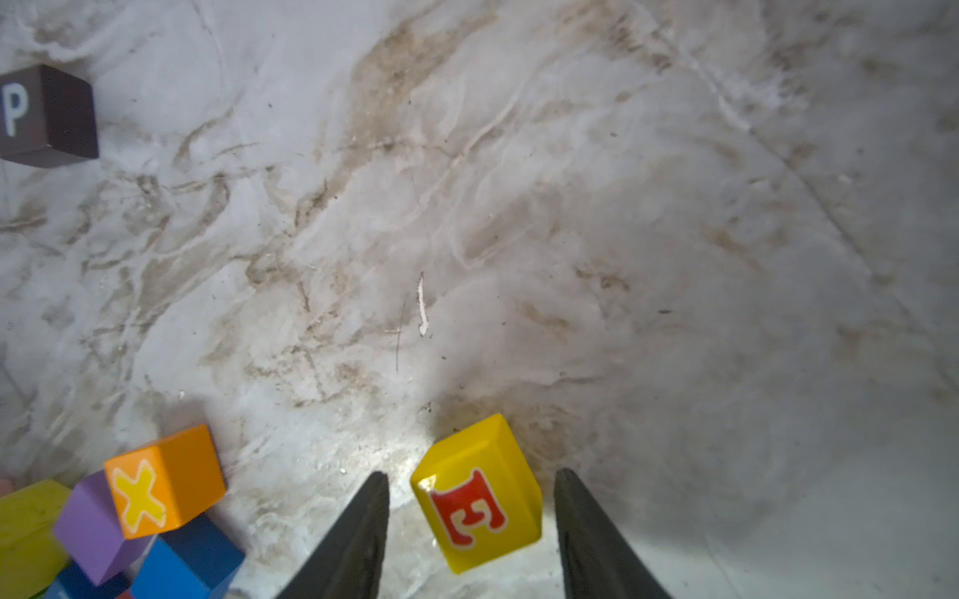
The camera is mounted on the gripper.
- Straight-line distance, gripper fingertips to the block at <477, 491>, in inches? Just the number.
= 0.3
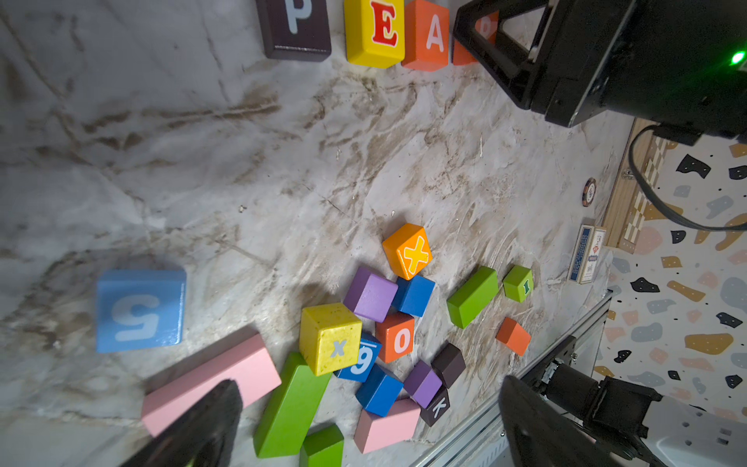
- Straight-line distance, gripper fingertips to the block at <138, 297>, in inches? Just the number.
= 4.1
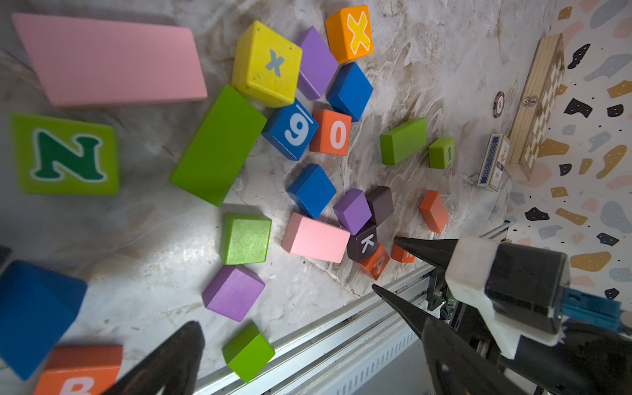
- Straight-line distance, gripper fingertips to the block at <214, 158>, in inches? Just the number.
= 3.9
